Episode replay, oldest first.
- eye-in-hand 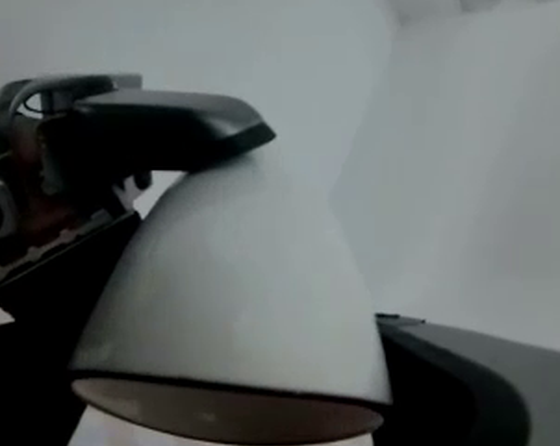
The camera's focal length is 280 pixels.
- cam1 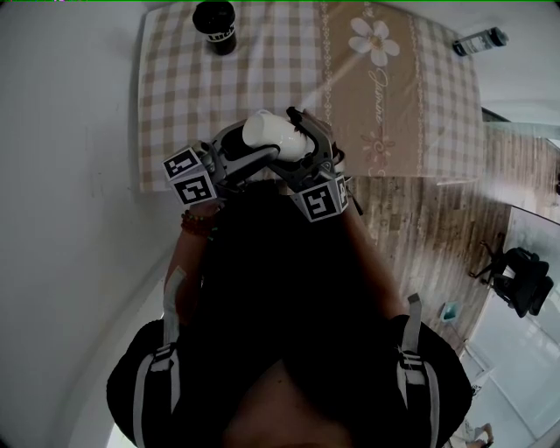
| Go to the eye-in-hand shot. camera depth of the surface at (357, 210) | 710 mm |
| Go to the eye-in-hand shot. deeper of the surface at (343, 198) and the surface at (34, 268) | The surface at (343, 198) |
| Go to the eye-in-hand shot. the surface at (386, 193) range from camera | 672 mm |
